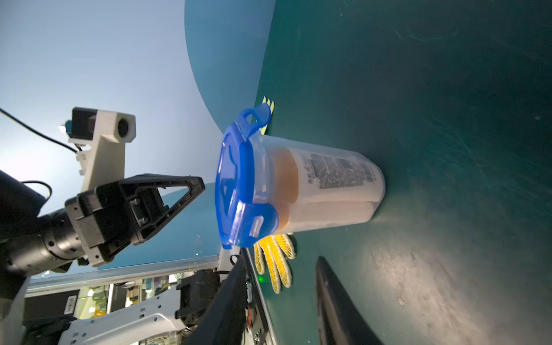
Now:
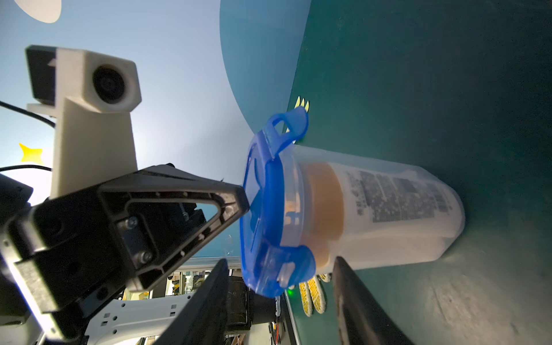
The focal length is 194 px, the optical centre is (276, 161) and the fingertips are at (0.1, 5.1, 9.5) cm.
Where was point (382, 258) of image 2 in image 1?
[327, 217]
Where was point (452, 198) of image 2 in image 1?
[377, 173]
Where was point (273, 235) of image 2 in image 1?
[246, 197]
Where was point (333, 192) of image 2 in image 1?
[291, 167]
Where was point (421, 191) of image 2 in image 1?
[355, 167]
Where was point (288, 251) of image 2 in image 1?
[258, 206]
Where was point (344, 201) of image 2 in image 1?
[299, 174]
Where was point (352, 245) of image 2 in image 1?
[306, 208]
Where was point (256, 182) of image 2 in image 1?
[231, 162]
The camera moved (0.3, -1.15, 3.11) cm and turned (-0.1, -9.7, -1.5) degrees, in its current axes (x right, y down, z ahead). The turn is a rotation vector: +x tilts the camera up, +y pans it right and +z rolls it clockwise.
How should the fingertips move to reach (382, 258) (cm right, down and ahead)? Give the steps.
Same point in image 1: (327, 217)
Lens distortion: small
Corrected for the turn = (327, 217) rotated by (0.1, 9.7, 1.5) degrees = (362, 222)
Shift in y = 222 - 258 = -36 px
Pixels from centre = 222 - 161 = 61 px
Depth = (focal length · move down - pixels from centre · move ahead) / shift = (194 · (-1.15) - 61 · 3.11) / (-36) = (-223.1 - 189.71) / (-36) = -412.81 / (-36) = 11.5 cm
Right of the camera ≈ 6.3 cm
Down from the camera ≈ 5.4 cm
From the fingertips = (right, down, depth) - fingertips = (6.3, 5.4, 11.5) - (0.1, 5.1, 9.5) = (6.2, 0.3, 2.0) cm
Would the fingertips close on that exact spot? no
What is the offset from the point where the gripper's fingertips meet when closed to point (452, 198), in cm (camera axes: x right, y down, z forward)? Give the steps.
Same point in image 1: (377, 173)
Lens distortion: small
Corrected for the turn = (377, 173) rotated by (0.1, 9.7, 1.5) degrees = (423, 177)
Shift in x = 423 - 452 = -29 px
Pixels from centre = 423 - 276 = 147 px
Depth = (focal length · move right - pixels from centre · move ahead) / shift = (194 · 0.3 - 147 · 3.11) / (-29) = (58.2 - 457.17) / (-29) = -398.97 / (-29) = 13.8 cm
Right of the camera = (x - centre x) · depth / focal length = (452 - 276) · 13.8 / 194 = 12.5 cm
Down from the camera = (y - centre y) · depth / focal length = (198 - 161) · 13.8 / 194 = 2.6 cm
From the fingertips = (right, down, depth) - fingertips = (12.5, 2.6, 13.8) - (0.1, 5.1, 9.5) = (12.4, -2.5, 4.3) cm
Would the fingertips close on that exact spot? no
